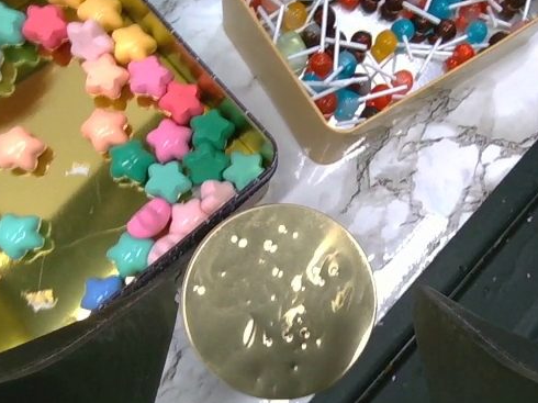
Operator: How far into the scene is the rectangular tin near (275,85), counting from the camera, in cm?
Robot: 24.1
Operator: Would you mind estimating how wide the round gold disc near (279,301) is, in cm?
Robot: 8.1
